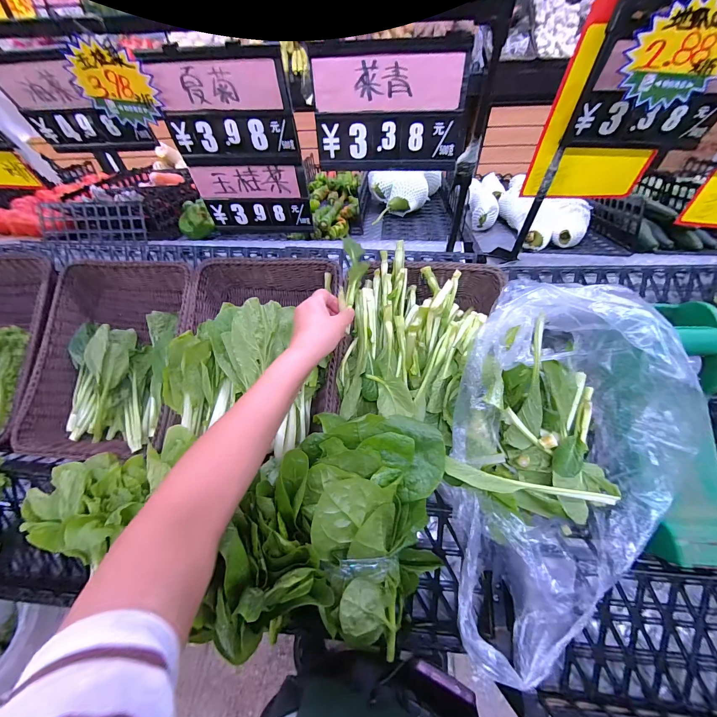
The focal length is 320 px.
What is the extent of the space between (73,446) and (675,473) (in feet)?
3.049

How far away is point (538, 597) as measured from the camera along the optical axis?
1.370 ft

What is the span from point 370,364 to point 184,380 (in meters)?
0.308

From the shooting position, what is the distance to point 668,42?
43.0 cm

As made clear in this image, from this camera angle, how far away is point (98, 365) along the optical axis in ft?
2.005

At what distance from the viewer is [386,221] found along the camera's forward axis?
0.968m

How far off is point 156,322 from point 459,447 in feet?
1.954

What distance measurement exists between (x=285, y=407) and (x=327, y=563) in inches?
7.42

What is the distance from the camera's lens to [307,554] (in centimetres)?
36.6

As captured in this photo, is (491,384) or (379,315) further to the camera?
(379,315)

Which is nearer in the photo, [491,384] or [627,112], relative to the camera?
[491,384]

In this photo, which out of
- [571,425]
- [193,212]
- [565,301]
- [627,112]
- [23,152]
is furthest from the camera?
[193,212]

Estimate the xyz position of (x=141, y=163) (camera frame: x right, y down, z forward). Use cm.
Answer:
(-78.4, -70.4, 116.3)

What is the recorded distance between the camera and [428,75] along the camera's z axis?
0.452 meters

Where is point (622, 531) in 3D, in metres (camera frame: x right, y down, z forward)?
(0.333, 0.218, 0.407)

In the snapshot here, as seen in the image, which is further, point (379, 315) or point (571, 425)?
point (379, 315)

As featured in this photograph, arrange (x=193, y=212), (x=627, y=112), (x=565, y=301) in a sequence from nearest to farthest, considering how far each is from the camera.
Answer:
1. (x=565, y=301)
2. (x=627, y=112)
3. (x=193, y=212)

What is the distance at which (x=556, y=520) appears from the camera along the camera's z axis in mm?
469

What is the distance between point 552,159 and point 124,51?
695 mm

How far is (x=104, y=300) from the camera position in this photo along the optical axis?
0.695 meters

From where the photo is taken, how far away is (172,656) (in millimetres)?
200

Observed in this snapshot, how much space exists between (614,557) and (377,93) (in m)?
0.699

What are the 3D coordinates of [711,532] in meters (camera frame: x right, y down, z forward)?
(0.431, 0.212, 0.394)
